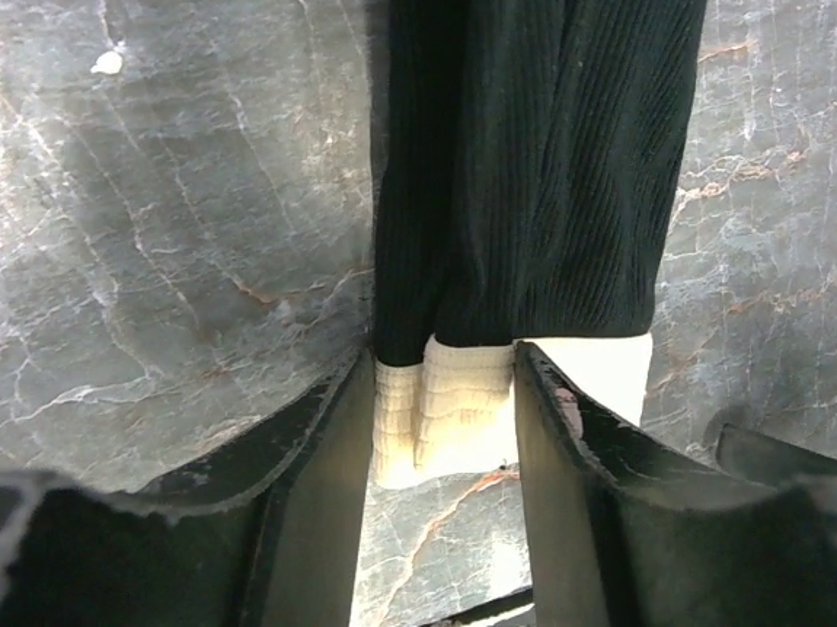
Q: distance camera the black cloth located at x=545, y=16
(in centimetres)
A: 12.7
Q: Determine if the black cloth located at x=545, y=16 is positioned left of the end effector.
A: no
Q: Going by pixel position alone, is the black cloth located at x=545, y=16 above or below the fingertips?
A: above
